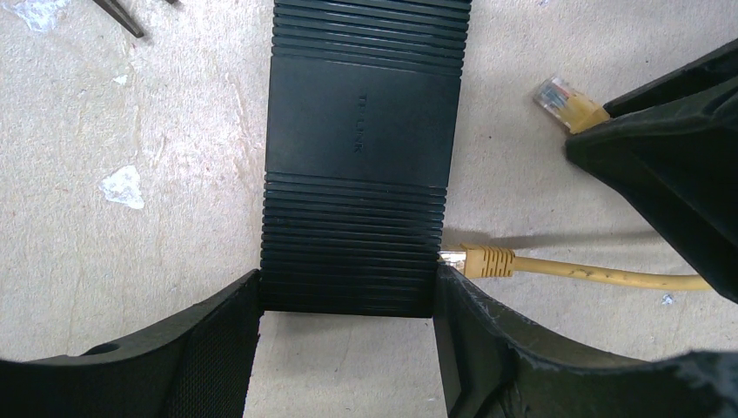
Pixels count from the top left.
Which way is the seated plug, left or right of the gripper jaws?
Answer: Right
What lateral offset separates the switch from the gripper's fingertips?
Answer: Right by 4 millimetres
Is the switch still farther away than 10 millimetres along the line the tool tip is pointing?
Answer: Yep
